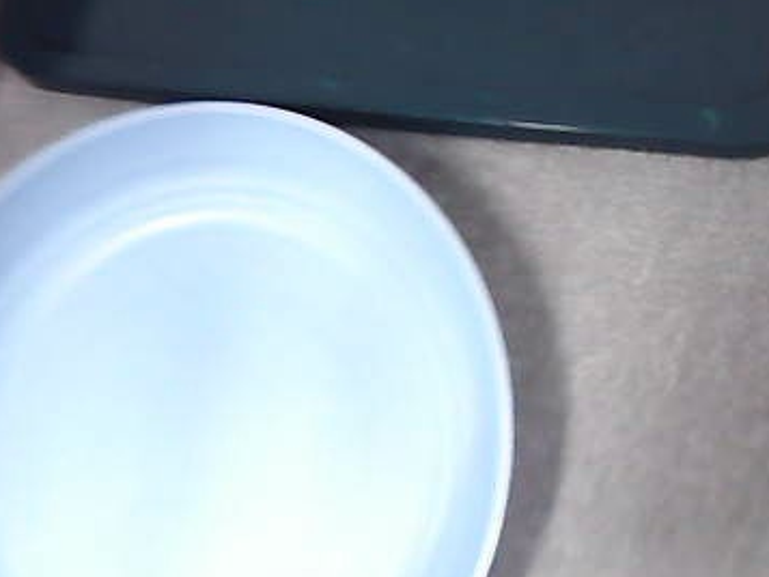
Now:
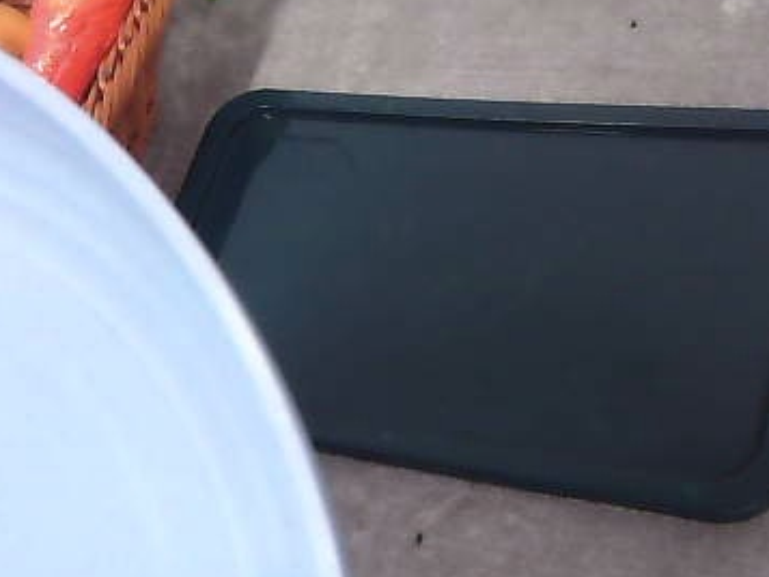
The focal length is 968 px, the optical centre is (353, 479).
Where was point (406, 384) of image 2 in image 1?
[350, 15]
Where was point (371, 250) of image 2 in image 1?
out of view
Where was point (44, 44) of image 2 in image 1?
out of view
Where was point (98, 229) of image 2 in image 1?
out of view
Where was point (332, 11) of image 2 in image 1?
out of view
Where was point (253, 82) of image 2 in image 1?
out of view
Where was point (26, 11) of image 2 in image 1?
out of view
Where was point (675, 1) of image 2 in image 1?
out of view
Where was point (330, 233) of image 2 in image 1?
out of view
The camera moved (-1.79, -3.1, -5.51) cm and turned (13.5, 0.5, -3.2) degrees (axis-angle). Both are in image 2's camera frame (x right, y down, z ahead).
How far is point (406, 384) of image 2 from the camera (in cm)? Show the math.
In image 1: (350, 15)
Lens distortion: small
Without the rotation = (350, 15) rotated by (-13.5, -0.5, 3.2) degrees = (360, 271)
Parallax in y = 271 - 384 = -113 px
Pixels from centre = 271 - 479 = -208 px
Depth = (focal length · move down - pixels from centre · move ahead) / parallax = (968 · (-3.1) - (-208) · (-5.51)) / (-113) = (-3000.8 - 1146.08) / (-113) = -4146.88 / (-113) = 36.7 cm
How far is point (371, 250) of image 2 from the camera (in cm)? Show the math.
In image 1: out of view, so can't triangulate
Depth by eye ≈ 40.2 cm
